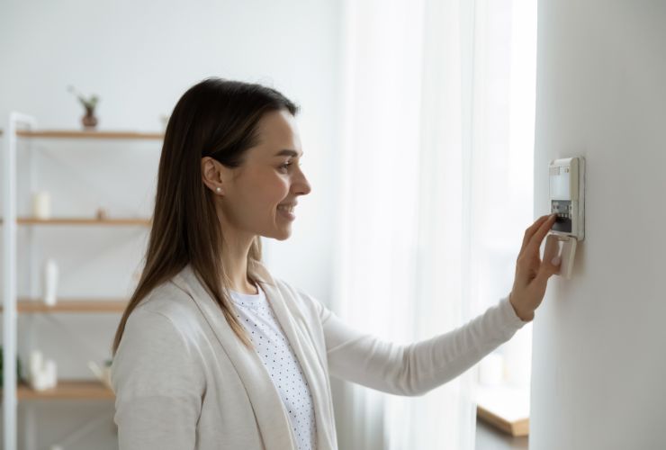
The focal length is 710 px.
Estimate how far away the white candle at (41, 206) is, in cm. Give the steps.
Opposite edges: (41, 190), (41, 219)
Real span ~ 13.1 cm
Span in the image = 219 - 190 = 29 px
Depth = focal length * real span / span in the image = 710 * 13.1 / 29 = 320.7 cm
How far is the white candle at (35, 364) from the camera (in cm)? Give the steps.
Opposite edges: (36, 349), (35, 376)
Real span ~ 11.9 cm
Span in the image = sqrt((36 - 35)**2 + (376 - 349)**2) = 27 px
Depth = focal length * real span / span in the image = 710 * 11.9 / 27 = 312.9 cm
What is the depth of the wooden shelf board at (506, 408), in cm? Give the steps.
Opposite edges: (476, 411), (529, 411)
Real span ~ 12.8 cm
Span in the image = 529 - 476 = 53 px
Depth = focal length * real span / span in the image = 710 * 12.8 / 53 = 171.5 cm
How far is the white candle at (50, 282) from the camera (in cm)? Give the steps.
Opposite edges: (51, 258), (50, 306)
Real span ~ 22.0 cm
Span in the image = sqrt((51 - 50)**2 + (306 - 258)**2) = 48 px
Depth = focal length * real span / span in the image = 710 * 22.0 / 48 = 325.4 cm
